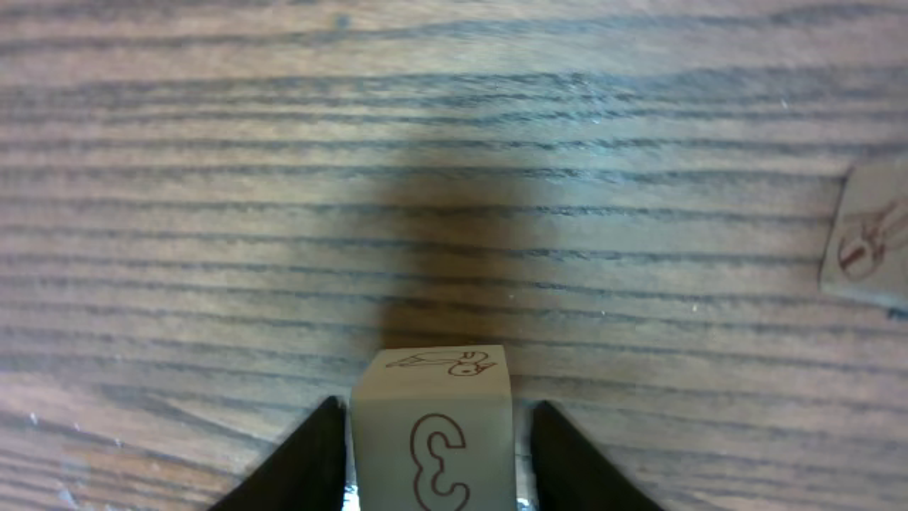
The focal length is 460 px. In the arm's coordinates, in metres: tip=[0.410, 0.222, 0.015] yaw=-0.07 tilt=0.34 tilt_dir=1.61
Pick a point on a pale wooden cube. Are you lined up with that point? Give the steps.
Pale wooden cube: pixel (432, 453)
Spot straight below the gripper: (448, 422)
Error right in the picture ≈ -0.002 m
Error up in the picture ≈ 0.002 m
Picture right, in the arm's axes = (cos(yaw), sin(yaw)) = (cos(-0.07), sin(-0.07)) = (0.998, -0.070)
Picture up, in the arm's axes = (-sin(yaw), cos(yaw)) = (0.070, 0.998)
Move = error right × picture right + error up × picture up = -0.002 × (0.998, -0.070) + 0.002 × (0.070, 0.998) = (-0.002, 0.002) m
New position = tip + move = (0.410, 0.222) + (-0.002, 0.002) = (0.408, 0.224) m
Length of the move = √((-0.002)² + 0.002²) = 0.003 m
Lined up (within 0.02 m)? 0.003 < 0.02, so yes
